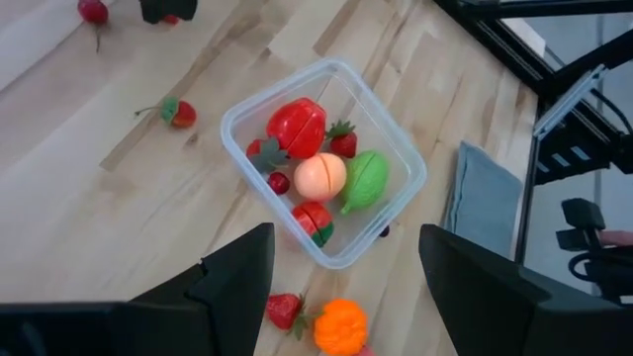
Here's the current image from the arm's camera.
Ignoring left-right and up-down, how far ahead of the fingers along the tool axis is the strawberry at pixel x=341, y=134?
26.4 cm
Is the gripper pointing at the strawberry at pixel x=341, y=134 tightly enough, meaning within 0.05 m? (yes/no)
Yes
